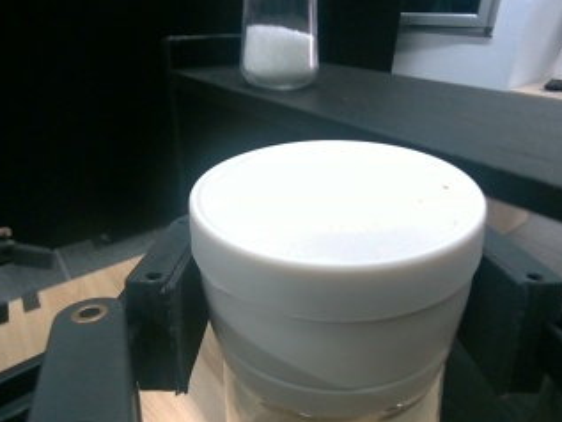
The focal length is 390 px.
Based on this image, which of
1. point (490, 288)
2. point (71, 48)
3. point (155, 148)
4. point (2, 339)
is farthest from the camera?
point (155, 148)

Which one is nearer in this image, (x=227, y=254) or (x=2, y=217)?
(x=227, y=254)

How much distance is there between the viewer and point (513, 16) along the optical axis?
1.25m

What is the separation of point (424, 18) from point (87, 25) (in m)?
1.19

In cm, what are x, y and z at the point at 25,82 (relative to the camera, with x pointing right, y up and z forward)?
(-75.3, 38.0, 114.7)

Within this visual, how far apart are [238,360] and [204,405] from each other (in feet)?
1.33

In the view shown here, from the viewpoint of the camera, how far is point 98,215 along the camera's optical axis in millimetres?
1435

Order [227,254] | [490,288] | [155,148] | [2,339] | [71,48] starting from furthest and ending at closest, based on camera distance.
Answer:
[155,148]
[71,48]
[2,339]
[490,288]
[227,254]

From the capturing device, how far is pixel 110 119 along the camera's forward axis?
1324mm

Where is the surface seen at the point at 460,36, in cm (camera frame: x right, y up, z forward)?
(66.5, 64.8, 140.6)

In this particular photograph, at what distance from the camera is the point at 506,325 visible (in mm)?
71

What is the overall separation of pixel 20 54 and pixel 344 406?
138.0cm

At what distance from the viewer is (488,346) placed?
7.6cm

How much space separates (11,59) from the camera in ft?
3.62

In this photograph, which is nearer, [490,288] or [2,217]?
[490,288]

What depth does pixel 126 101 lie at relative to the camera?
1330 mm

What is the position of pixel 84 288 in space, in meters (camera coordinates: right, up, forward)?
(-0.307, -0.121, 0.605)

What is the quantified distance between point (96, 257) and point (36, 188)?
12.98 inches

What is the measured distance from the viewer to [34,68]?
1145 mm

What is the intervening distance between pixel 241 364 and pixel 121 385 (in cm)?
1.9

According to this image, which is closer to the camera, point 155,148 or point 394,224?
point 394,224

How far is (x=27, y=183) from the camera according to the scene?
49.68 inches

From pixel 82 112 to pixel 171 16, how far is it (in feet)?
1.43
